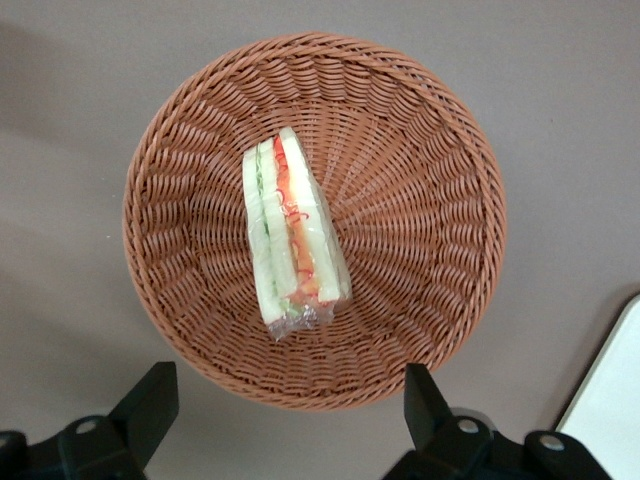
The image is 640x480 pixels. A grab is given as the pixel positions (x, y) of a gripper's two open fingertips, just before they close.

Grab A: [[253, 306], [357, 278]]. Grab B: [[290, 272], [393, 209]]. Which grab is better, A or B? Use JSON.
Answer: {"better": "A", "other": "finger_hits_object"}

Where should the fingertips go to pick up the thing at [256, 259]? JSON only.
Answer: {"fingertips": [[230, 275], [358, 242]]}

